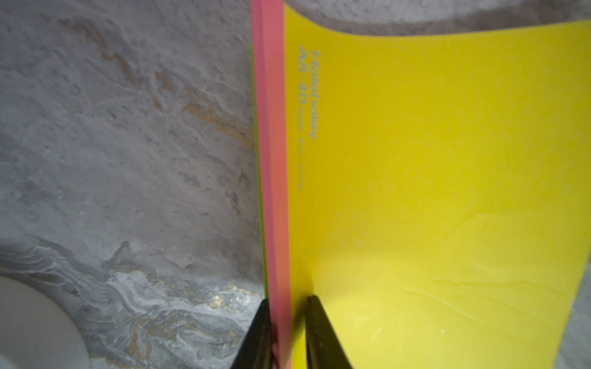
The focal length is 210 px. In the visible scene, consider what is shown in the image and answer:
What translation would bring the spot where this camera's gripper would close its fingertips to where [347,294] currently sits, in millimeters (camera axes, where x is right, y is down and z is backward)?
(29, -1, -9)

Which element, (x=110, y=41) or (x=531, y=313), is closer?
(x=110, y=41)

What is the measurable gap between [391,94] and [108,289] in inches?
6.08

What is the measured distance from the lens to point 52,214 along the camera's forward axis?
0.304ft

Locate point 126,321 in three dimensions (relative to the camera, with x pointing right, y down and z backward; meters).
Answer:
(-0.083, 0.063, -0.105)

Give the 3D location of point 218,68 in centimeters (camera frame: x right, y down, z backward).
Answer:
(-3.0, -4.7, -8.6)

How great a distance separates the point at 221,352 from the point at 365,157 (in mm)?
120

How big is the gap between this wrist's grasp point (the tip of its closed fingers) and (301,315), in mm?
6

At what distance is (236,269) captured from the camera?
4.06 inches

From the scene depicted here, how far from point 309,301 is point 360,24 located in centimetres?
10.9

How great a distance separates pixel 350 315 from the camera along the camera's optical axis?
4.19 inches

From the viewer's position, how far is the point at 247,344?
0.068 m

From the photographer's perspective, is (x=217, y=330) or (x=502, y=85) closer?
(x=502, y=85)

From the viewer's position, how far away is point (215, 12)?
3.24 inches

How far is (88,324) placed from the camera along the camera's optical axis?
10.3 centimetres

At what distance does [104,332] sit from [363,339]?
133mm

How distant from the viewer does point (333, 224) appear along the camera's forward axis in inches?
3.83

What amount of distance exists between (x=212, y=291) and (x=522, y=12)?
0.585 ft

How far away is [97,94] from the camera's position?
0.279 ft

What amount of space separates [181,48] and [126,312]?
0.393ft

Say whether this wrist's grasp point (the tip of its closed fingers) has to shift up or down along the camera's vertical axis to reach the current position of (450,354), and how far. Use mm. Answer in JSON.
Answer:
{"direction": "down", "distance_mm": 31}

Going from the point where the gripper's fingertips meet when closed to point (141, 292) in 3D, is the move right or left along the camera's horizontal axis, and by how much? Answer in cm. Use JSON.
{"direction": "left", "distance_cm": 7.4}

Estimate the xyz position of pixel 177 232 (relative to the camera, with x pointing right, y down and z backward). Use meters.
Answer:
(-0.053, 0.019, -0.098)

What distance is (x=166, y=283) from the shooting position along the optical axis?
0.335ft
